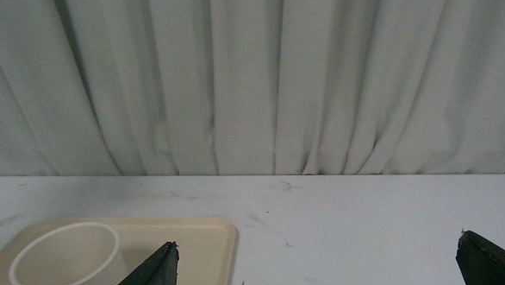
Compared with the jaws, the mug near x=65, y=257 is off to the left.
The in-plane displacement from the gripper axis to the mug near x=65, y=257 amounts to 22.7 cm left and 18.8 cm down.
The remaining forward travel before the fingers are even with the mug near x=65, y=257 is 18.1 cm.
